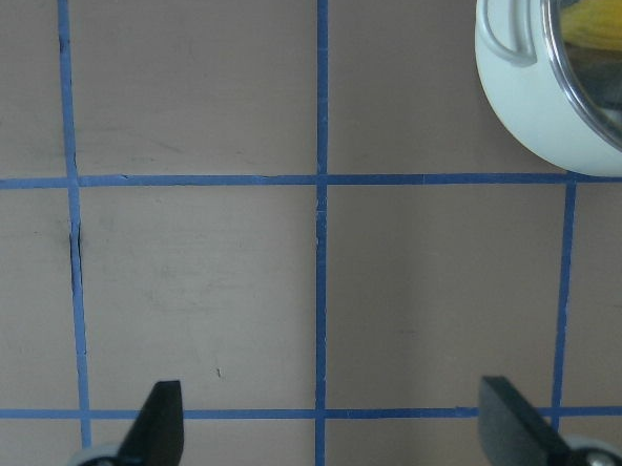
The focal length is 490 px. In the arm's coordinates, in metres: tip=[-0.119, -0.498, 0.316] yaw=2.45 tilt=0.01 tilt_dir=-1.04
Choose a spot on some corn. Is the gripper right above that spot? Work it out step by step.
Corn: at (593, 20)
Going straight down, the gripper lands at: (304, 242)
Offset right in the image ≈ 0.217 m
Offset up in the image ≈ 0.182 m
Image right, in the arm's axes = (cos(yaw), sin(yaw)) = (cos(2.45), sin(2.45)) = (-0.770, 0.638)
Image up, in the arm's axes = (-sin(yaw), cos(yaw)) = (-0.638, -0.770)
Move = offset right × image right + offset up × image up = 0.217 × (-0.770, 0.638) + 0.182 × (-0.638, -0.770) = (-0.283, -0.002) m
Target = tip + move = (-0.119, -0.498) + (-0.283, -0.002) = (-0.402, -0.500) m
Distance to move = √((-0.283)² + (-0.002)²) = 0.283 m
Lined up (within 0.02 m)? 0.283 ≥ 0.02, so no
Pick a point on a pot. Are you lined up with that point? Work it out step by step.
Pot: at (548, 27)
Going straight down, the gripper lands at: (304, 242)
Offset right in the image ≈ 0.158 m
Offset up in the image ≈ 0.163 m
Image right, in the arm's axes = (cos(yaw), sin(yaw)) = (cos(2.45), sin(2.45)) = (-0.770, 0.638)
Image up, in the arm's axes = (-sin(yaw), cos(yaw)) = (-0.638, -0.770)
Move = offset right × image right + offset up × image up = 0.158 × (-0.770, 0.638) + 0.163 × (-0.638, -0.770) = (-0.226, -0.025) m
Target = tip + move = (-0.119, -0.498) + (-0.226, -0.025) = (-0.345, -0.523) m
Distance to move = √((-0.226)² + (-0.025)²) = 0.227 m
Lined up (within 0.02 m)? 0.227 ≥ 0.02, so no
